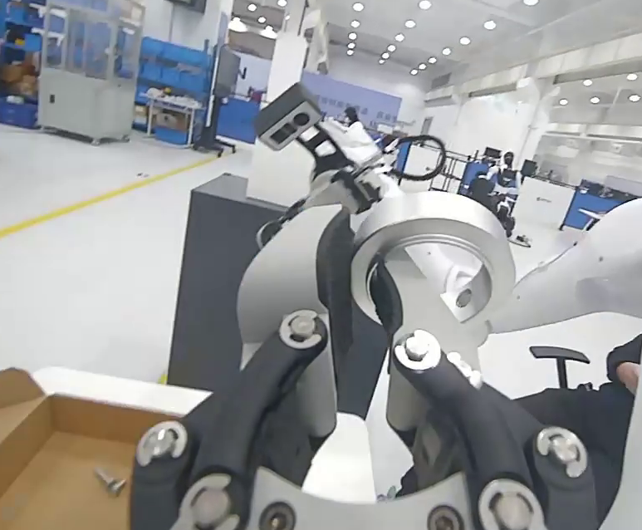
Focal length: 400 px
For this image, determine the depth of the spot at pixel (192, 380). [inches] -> 57.5
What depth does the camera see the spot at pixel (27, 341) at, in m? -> 1.847
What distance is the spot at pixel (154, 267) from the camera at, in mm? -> 2792
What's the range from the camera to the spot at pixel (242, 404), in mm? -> 76
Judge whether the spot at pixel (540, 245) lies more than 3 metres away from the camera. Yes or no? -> yes
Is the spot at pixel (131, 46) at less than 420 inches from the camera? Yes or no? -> yes
